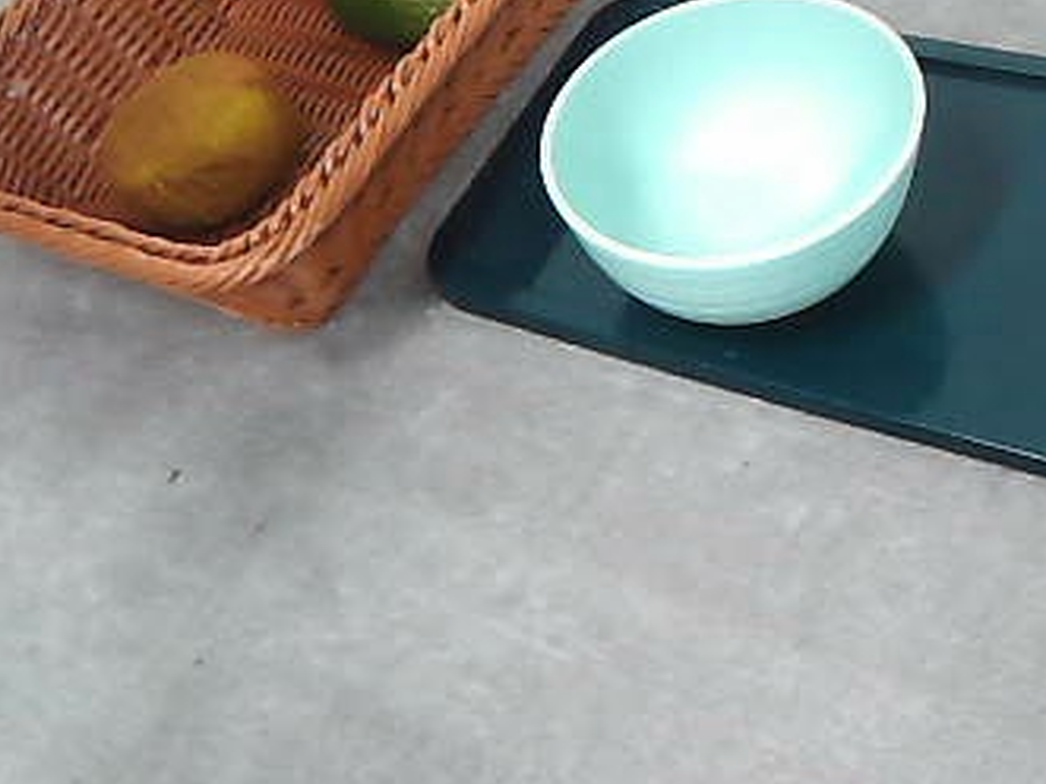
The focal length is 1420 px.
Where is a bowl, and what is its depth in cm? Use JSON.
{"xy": [731, 147], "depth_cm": 49.3}
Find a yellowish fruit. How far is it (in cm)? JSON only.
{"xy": [203, 134], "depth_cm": 50.1}
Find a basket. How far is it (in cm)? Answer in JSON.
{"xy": [52, 83], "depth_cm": 55.5}
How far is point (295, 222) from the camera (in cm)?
45.2
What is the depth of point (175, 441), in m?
0.493
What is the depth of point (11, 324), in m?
0.541
